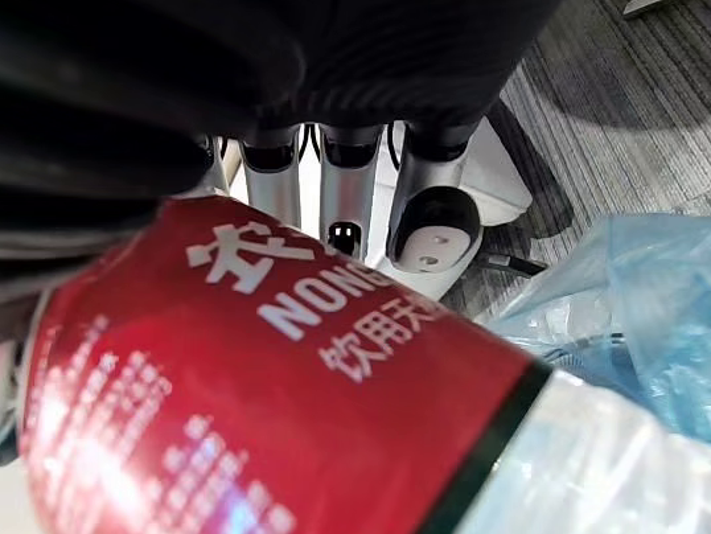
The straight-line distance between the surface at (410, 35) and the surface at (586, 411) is 0.062 meters.
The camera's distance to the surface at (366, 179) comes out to 0.131 meters.
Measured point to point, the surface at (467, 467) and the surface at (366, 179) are 0.095 meters apart.
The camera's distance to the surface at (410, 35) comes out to 0.062 meters.
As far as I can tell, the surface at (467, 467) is 0.053 meters from the camera.
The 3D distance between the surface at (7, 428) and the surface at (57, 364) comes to 0.028 meters.
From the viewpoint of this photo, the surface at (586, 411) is 0.061 meters away.
